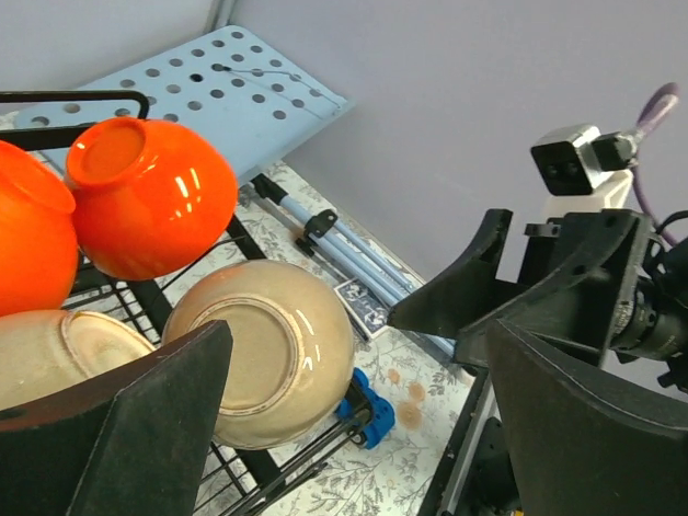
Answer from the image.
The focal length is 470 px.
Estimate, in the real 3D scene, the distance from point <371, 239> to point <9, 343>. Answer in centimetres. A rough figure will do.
Around 66 centimetres

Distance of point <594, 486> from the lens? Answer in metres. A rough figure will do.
Around 0.08 metres

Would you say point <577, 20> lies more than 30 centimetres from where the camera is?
Yes

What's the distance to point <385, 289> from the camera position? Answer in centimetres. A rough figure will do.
Around 68 centimetres

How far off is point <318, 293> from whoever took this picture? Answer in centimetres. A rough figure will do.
Around 27 centimetres

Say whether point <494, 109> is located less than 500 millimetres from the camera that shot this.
No

